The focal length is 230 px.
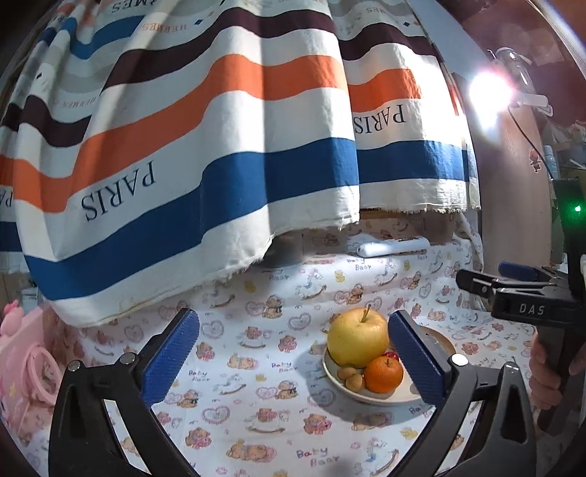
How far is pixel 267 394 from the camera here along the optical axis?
24.4 cm

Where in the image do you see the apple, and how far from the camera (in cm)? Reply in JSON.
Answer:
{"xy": [357, 341], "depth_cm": 25.4}

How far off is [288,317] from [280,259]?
0.088m

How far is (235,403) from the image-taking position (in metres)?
0.225

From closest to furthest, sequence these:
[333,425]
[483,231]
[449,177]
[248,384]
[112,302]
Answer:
[333,425], [112,302], [248,384], [449,177], [483,231]

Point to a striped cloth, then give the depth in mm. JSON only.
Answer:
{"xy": [220, 165], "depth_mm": 204}

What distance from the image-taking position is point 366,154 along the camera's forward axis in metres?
0.376

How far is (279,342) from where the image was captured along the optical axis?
0.330 m

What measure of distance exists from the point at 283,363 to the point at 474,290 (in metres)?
0.280

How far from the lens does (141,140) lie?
0.749 feet

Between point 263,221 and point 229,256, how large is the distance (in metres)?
0.056

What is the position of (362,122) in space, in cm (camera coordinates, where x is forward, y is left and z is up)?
(36.4, -13.4, 23.1)

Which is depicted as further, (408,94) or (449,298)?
(449,298)

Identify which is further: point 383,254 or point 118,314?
point 383,254

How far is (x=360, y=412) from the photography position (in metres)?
0.194

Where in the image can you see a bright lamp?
(487, 92)

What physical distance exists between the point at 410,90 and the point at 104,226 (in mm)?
509

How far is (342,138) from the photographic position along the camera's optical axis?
0.255 metres

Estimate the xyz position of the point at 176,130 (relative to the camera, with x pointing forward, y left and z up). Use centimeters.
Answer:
(23.4, 14.8, 14.6)

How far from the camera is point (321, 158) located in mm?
259
